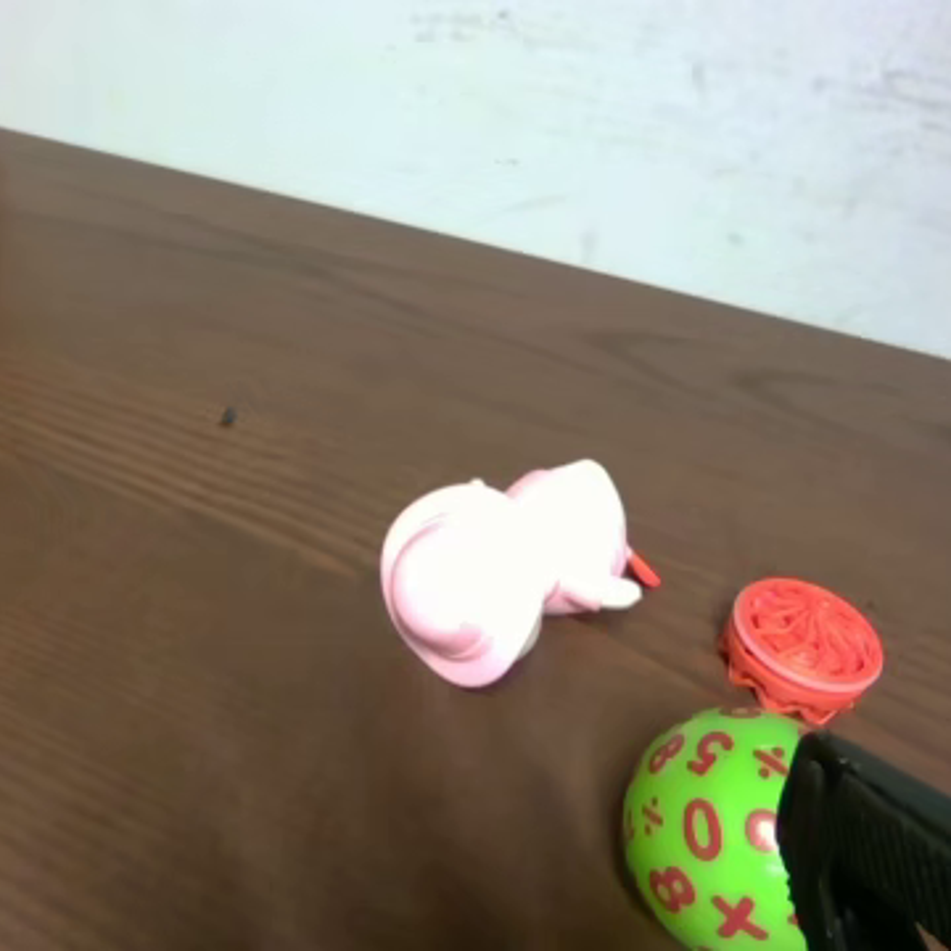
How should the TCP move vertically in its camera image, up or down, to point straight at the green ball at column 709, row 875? down
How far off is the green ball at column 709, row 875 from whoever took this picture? approximately 8.1 inches
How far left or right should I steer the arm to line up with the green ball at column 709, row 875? right by 3.4 inches
